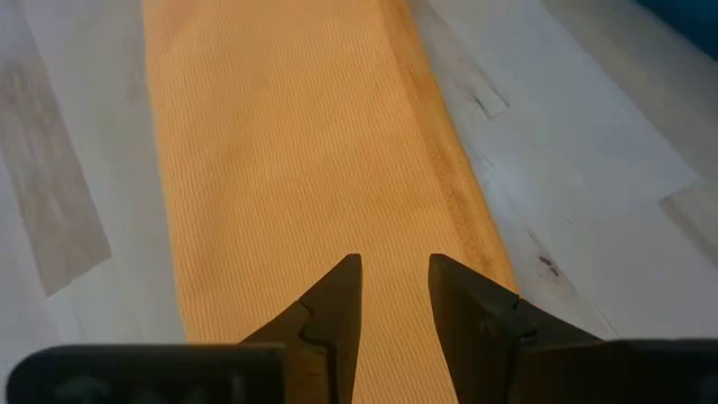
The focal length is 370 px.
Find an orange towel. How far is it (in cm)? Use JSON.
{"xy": [318, 173], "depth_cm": 18.3}
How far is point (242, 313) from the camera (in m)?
0.18
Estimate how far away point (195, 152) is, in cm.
19.9
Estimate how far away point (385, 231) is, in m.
0.17
